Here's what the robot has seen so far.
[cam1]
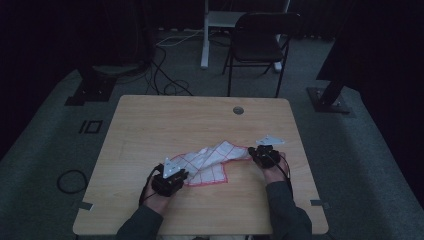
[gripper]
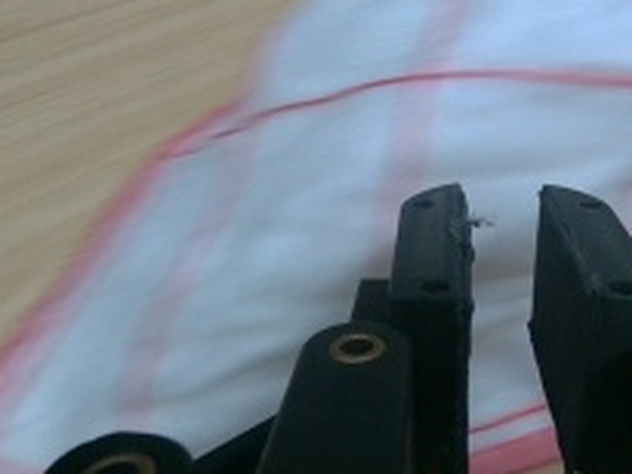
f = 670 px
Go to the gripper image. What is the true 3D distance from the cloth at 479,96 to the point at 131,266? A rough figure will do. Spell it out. Eleven centimetres.
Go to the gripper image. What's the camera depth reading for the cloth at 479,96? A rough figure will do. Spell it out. Nineteen centimetres.
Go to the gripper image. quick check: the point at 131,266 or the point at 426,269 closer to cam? The point at 426,269.
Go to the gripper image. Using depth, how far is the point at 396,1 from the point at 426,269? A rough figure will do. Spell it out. Sixteen centimetres.
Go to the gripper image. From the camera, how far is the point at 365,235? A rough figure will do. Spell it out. Seventeen centimetres.
